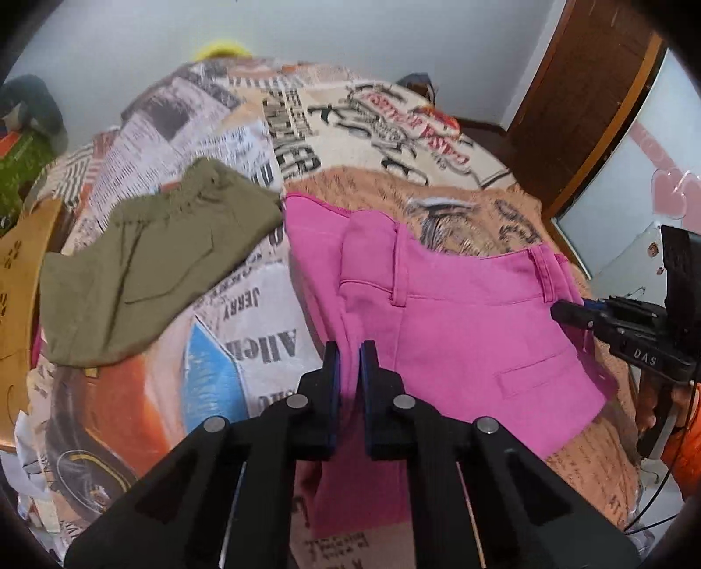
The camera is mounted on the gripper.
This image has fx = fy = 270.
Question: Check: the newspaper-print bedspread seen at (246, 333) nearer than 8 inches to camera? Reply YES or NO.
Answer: YES.

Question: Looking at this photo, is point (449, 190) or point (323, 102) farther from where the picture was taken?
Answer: Point (323, 102).

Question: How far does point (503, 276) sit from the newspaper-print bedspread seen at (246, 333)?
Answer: 7.6 inches.

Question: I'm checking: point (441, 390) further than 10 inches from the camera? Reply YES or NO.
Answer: NO.

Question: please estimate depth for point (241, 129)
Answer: 14.0 inches.

